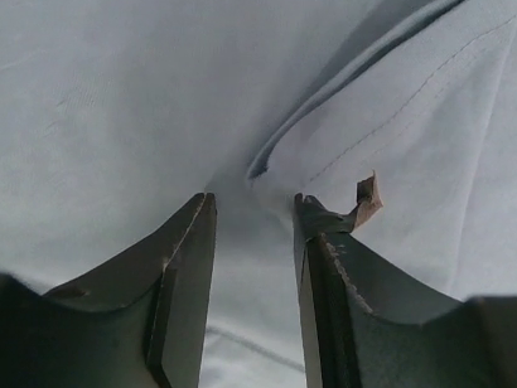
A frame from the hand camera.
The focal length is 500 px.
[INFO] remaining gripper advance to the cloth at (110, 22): 27mm
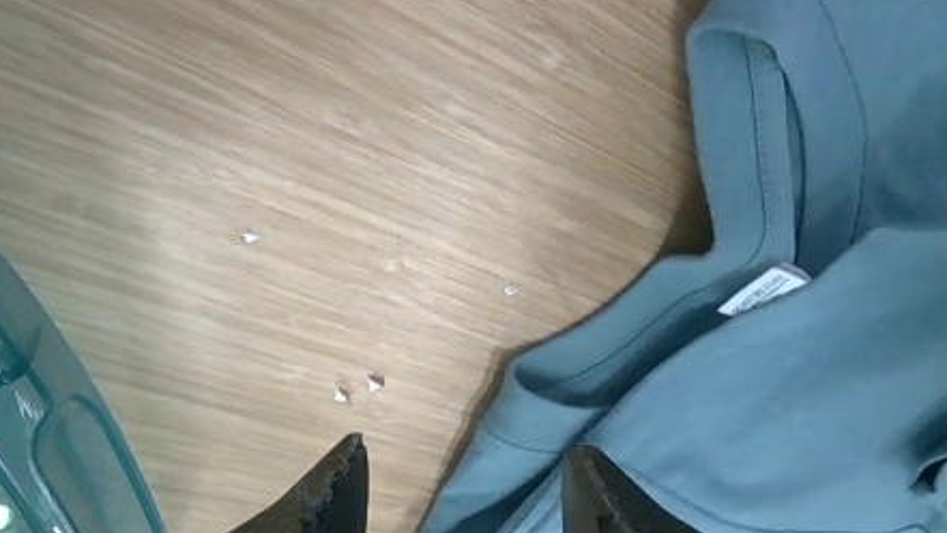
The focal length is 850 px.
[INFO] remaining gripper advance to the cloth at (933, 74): 161mm
